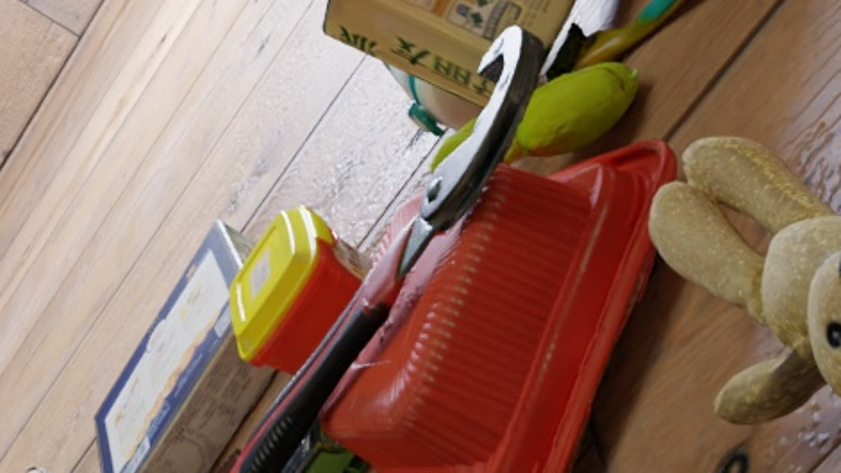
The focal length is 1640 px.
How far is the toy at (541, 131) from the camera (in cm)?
76.4
